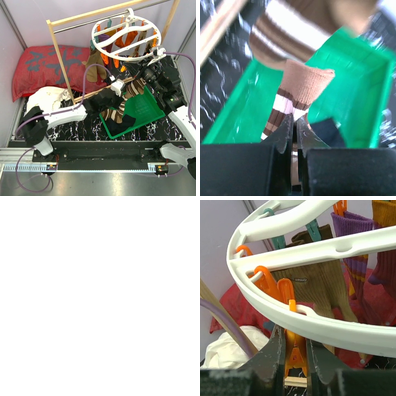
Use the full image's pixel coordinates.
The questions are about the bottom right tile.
1. Estimate the camera's range to the purple sock at (349, 224). Roughly is fine. Tell me briefly.
Looks like 13 in.
2. how much left or right till im lined up with the mustard sock at (394, 211)
Roughly is fine. Tell me briefly.
Around 6 in to the right.
3. how far till the fingertips are even with the mustard sock at (394, 211)
Roughly is fine. Tell me briefly.
9 in.
4. Could you work out how far sideways the hand must move to line up with the purple sock at (349, 224)? Roughly is fine. Tell me briefly.
Looks like 3 in to the right.
5. The brown sock at (323, 288): still ahead of the fingertips after they advance 9 in in the direction they face?
no
6. the orange clip at (293, 354) less than 2 in from the end effector fingertips
yes
